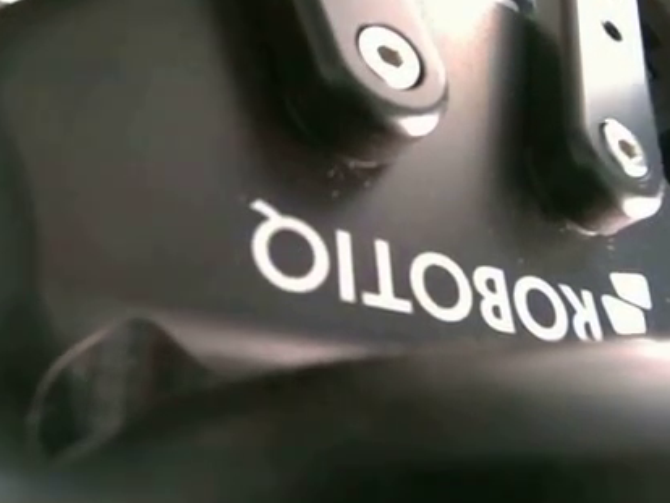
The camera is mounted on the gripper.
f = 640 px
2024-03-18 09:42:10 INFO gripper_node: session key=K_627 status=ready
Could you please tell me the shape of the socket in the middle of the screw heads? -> The socket in the middle of each screw head is hexagonal.
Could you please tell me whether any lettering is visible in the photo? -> Yes, there is lettering visible on the dark surface.
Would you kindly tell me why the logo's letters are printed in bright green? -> They're actually white, not green.
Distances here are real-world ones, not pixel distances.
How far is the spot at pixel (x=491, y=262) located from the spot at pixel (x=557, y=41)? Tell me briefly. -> It comes to 4.4cm.
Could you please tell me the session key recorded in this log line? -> The session key recorded in the log line is K_627.
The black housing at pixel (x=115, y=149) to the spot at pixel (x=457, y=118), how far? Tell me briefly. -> They're about 4.9cm apart.
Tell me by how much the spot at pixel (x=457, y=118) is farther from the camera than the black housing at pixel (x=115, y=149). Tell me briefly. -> The spot at pixel (x=457, y=118) is 2.6cm farther back.
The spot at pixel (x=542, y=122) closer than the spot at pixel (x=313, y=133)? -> no
